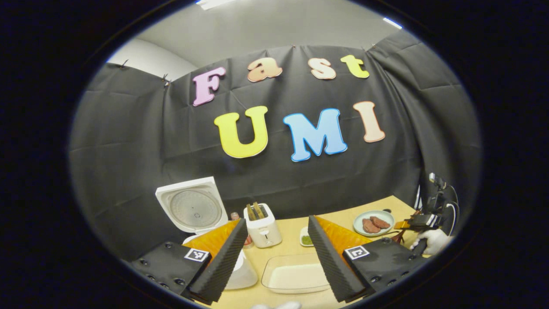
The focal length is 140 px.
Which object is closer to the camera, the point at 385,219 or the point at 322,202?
the point at 385,219

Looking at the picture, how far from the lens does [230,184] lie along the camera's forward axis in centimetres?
88.3

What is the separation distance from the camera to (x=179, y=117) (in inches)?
35.37

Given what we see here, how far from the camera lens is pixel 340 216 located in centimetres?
67.9

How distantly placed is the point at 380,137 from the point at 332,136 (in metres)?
0.387

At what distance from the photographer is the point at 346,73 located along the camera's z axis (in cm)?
78.7

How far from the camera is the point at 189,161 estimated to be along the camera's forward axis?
34.88 inches

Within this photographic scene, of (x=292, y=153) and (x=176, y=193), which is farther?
(x=292, y=153)

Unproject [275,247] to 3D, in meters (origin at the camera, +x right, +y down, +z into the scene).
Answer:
(0.004, 0.505, 0.524)

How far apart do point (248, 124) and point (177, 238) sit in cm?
116.2

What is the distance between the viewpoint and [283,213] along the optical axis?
878mm

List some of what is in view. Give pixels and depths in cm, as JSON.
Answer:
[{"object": "white rice cooker", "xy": [195, 209], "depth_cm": 45.4}, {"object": "white toaster", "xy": [262, 224], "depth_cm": 52.0}]

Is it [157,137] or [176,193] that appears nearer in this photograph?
[176,193]

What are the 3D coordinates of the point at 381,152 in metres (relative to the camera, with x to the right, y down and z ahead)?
(0.763, -0.017, 0.775)

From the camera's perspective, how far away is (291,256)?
443 mm

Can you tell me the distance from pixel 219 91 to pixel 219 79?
13.1 centimetres

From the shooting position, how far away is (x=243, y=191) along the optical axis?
0.882 meters

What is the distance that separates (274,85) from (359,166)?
33.83 inches
